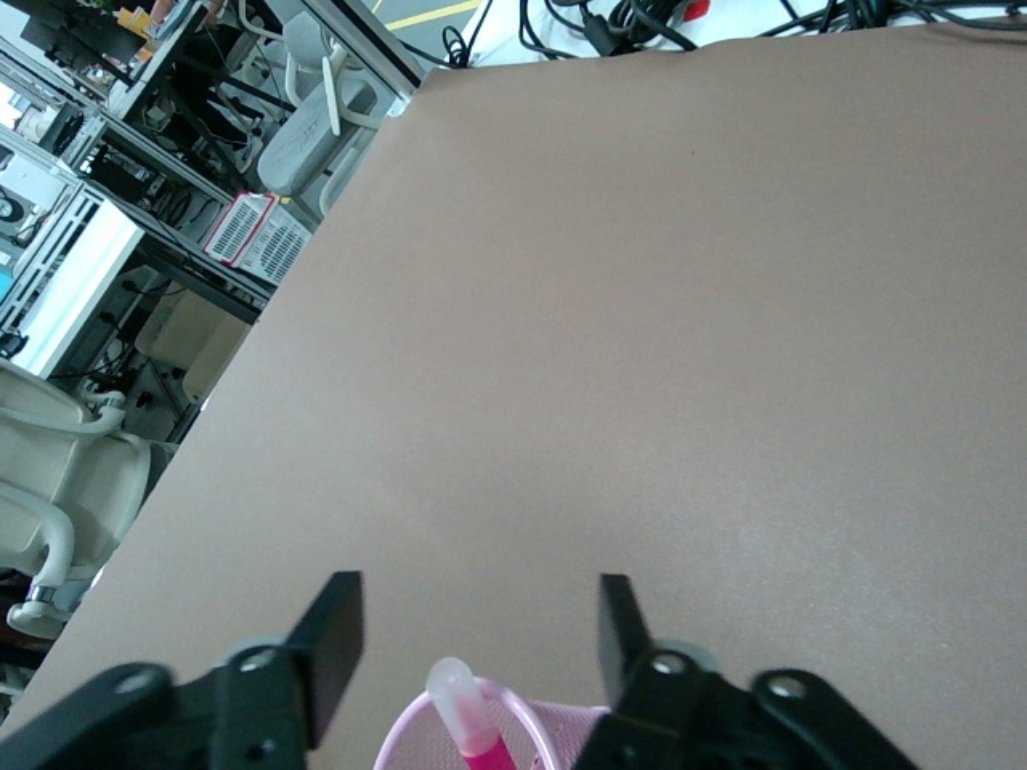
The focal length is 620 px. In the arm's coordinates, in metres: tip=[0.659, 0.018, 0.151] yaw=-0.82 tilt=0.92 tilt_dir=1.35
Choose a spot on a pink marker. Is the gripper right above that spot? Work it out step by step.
Pink marker: pixel (466, 719)
Where the gripper would land: (708, 703)
Gap right in the picture ~ -0.028 m
Gap up in the picture ~ -0.017 m
Picture right, in the arm's axes = (cos(yaw), sin(yaw)) = (cos(-0.82), sin(-0.82)) = (0.682, -0.731)
Picture up, in the arm's axes = (-sin(yaw), cos(yaw)) = (0.731, 0.682)
Move = gap right * picture right + gap up * picture up = -0.028 * (0.682, -0.731) + (-0.017) * (0.731, 0.682) = (-0.032, 0.009) m
New position = tip + move = (0.659, 0.018) + (-0.032, 0.009) = (0.627, 0.027) m
Length of the move = sqrt((-0.032)**2 + 0.009**2) = 0.033 m
Lined up (within 0.02 m)? 0.033 >= 0.02, so no
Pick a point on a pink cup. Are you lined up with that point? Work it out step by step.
Pink cup: pixel (564, 725)
Where the gripper would land: (708, 703)
Gap right in the picture ~ -0.024 m
Gap up in the picture ~ -0.014 m
Picture right, in the arm's axes = (cos(yaw), sin(yaw)) = (cos(-0.82), sin(-0.82)) = (0.682, -0.731)
Picture up, in the arm's axes = (-sin(yaw), cos(yaw)) = (0.731, 0.682)
Move = gap right * picture right + gap up * picture up = -0.024 * (0.682, -0.731) + (-0.014) * (0.731, 0.682) = (-0.027, 0.008) m
New position = tip + move = (0.659, 0.018) + (-0.027, 0.008) = (0.632, 0.026) m
Length of the move = sqrt((-0.027)**2 + 0.008**2) = 0.028 m
Lined up (within 0.02 m)? 0.028 >= 0.02, so no
